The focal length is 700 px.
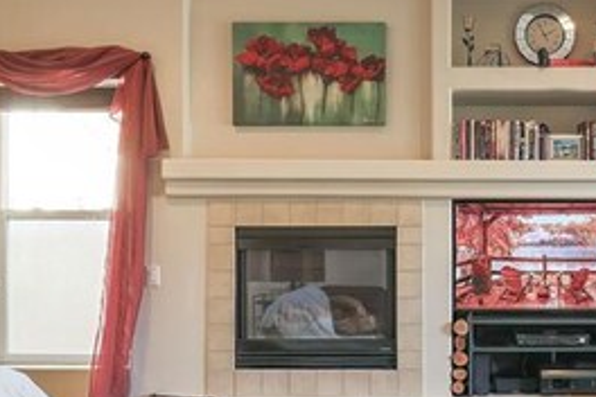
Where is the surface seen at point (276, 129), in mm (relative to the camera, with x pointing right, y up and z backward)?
(-90, 379, -4110)

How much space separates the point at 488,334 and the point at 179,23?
2.45 m

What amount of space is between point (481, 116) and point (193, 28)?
1717 millimetres

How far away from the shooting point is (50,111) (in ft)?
14.3

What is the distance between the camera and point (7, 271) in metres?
4.45

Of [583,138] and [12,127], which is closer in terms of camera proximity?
[583,138]

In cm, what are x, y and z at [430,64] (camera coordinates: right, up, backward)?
(76, 75, -393)

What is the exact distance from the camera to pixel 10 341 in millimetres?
4431

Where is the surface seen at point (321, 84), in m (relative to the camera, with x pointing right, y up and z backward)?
(0.16, 0.63, -4.05)

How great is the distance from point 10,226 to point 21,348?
0.71 m

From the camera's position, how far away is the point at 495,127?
151 inches

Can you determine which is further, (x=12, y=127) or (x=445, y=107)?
(x=12, y=127)

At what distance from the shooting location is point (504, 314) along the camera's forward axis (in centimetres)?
376

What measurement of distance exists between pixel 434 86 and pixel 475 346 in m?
1.47

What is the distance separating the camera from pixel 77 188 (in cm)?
444

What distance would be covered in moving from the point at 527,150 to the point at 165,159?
1998 millimetres

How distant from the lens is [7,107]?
173 inches

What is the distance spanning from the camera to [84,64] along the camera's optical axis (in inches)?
164

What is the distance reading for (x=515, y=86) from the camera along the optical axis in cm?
377

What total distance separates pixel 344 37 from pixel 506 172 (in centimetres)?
120
